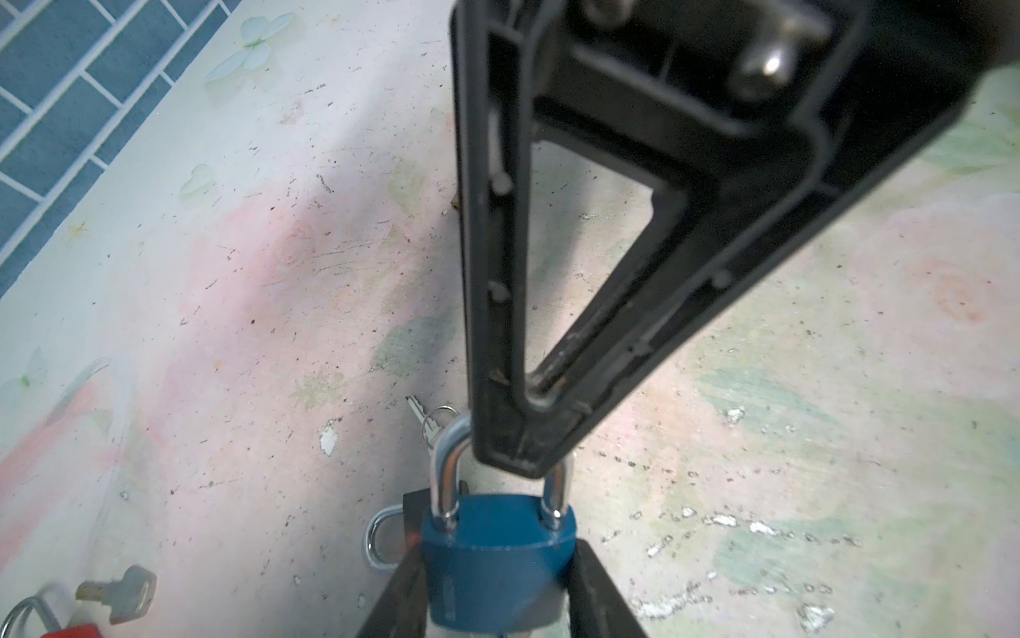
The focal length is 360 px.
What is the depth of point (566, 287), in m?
0.19
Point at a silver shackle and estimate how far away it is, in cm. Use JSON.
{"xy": [441, 479], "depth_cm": 8.3}
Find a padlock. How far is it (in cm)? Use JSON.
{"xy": [497, 541], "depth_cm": 8.4}
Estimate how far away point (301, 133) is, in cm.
31.0
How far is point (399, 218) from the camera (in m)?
0.24
